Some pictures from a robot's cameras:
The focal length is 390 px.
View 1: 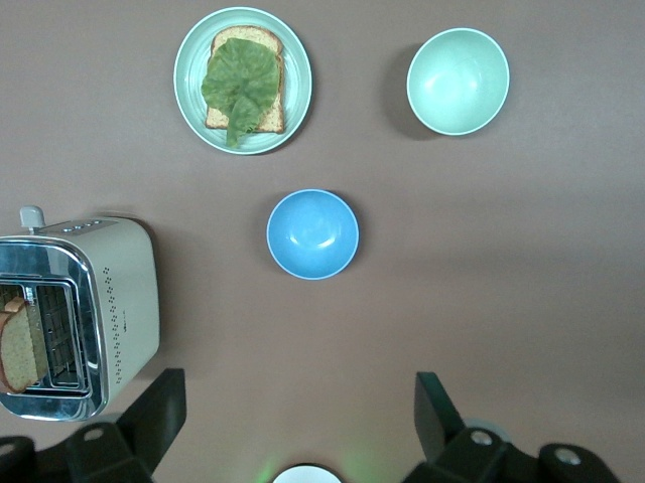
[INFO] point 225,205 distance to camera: 25 in
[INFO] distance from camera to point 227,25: 22 in
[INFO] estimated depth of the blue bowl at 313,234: 24 in
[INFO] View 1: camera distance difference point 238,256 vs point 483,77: 4 in
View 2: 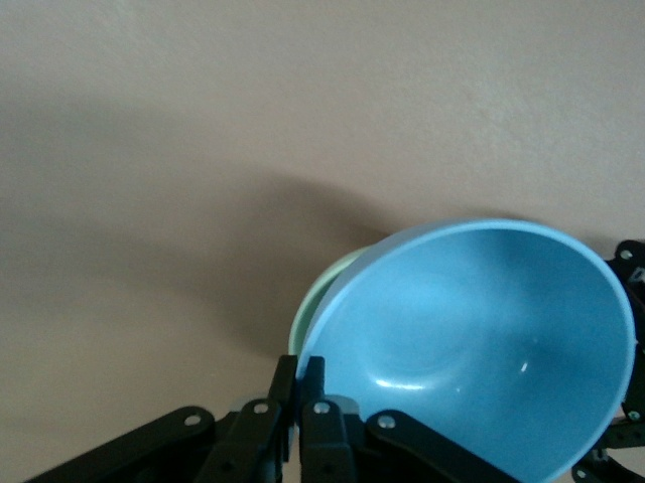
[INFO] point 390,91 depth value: 10 in
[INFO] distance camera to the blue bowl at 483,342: 7 in
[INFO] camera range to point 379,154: 10 in
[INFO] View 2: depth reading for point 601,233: 11 in
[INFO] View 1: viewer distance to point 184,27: 22 in
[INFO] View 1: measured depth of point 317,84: 23 in
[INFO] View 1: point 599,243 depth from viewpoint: 24 in
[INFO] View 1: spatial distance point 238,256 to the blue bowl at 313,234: 5 in
